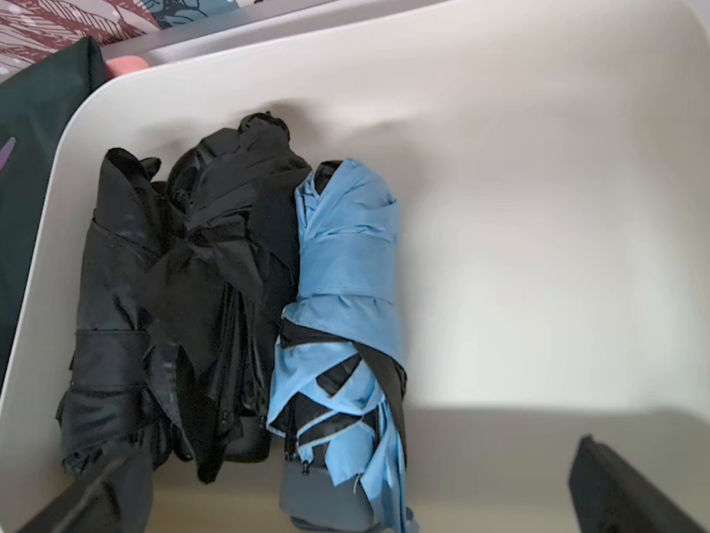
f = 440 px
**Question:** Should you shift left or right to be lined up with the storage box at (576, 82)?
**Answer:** right

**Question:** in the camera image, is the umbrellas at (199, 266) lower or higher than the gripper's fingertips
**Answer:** higher

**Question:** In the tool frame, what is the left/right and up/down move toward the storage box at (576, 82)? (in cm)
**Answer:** right: 13.2 and up: 3.3

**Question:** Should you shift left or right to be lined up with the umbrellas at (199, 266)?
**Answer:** left

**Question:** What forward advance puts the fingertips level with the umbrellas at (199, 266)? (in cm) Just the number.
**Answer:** 13.4

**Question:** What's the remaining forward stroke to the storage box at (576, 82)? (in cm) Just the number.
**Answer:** 21.3

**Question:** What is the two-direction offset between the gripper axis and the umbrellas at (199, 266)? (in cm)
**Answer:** left: 8.4 and down: 4.0

